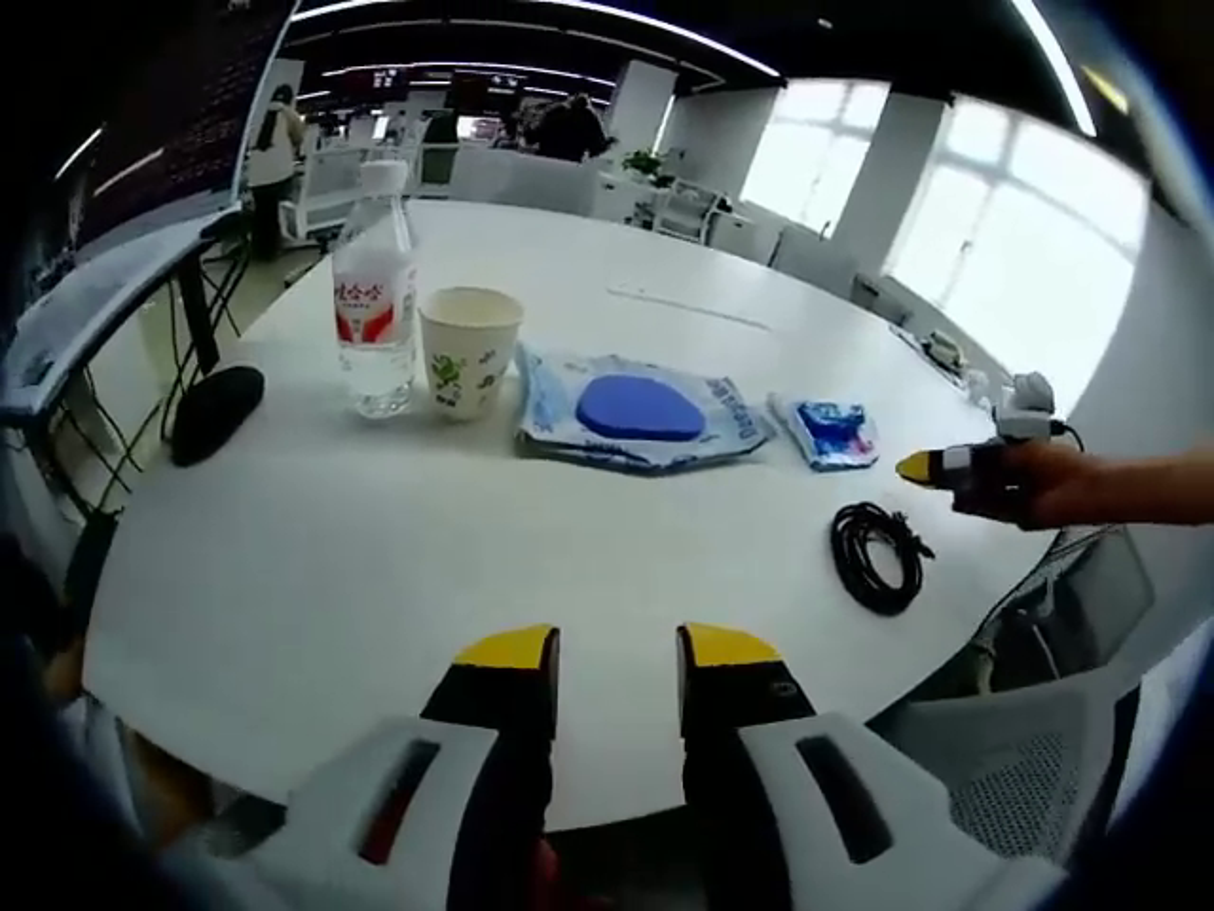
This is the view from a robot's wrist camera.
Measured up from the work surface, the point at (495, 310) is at 7 cm.
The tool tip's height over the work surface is 8 cm.
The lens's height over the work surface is 19 cm.
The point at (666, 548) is 0 cm above the work surface.
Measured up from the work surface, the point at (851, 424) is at 2 cm.
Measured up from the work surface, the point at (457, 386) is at 3 cm.
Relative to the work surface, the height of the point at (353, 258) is 12 cm.
